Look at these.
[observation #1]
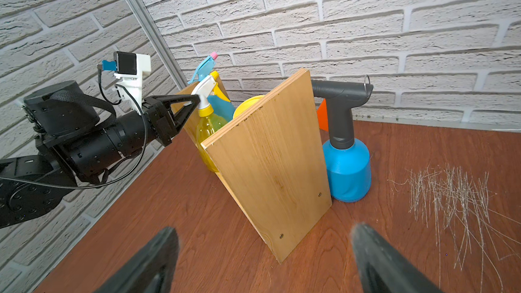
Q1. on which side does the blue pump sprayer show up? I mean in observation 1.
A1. right

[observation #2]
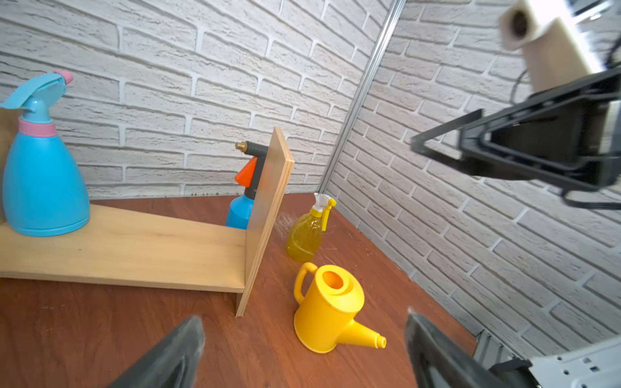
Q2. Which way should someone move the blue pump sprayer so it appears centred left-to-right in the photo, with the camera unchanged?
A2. right

